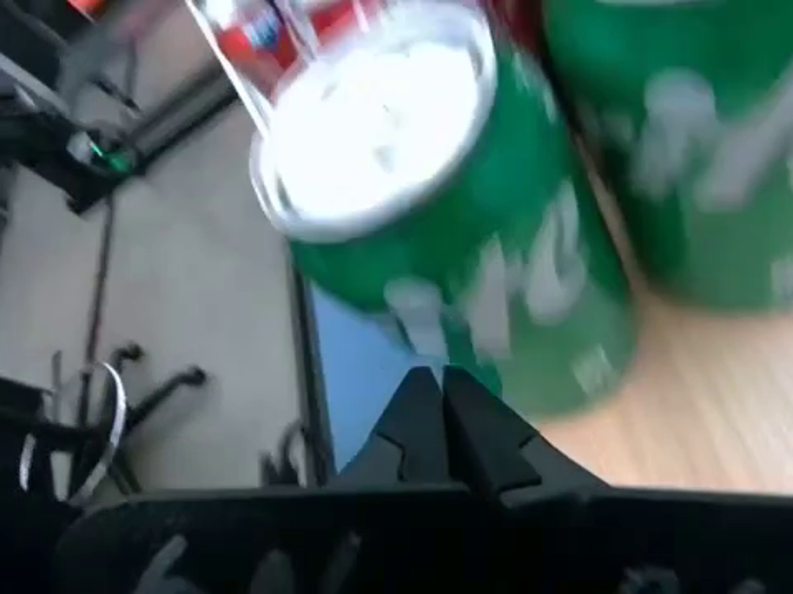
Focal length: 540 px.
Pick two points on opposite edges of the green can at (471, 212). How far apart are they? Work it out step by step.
True size ~ 5.8 cm
Edges: (323, 287), (577, 160)
Size in the image = sqrt((577 - 323)**2 + (287 - 160)**2) = 284 px
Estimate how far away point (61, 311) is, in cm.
219.5
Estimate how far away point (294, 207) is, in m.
0.103
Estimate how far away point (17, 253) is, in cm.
275.1
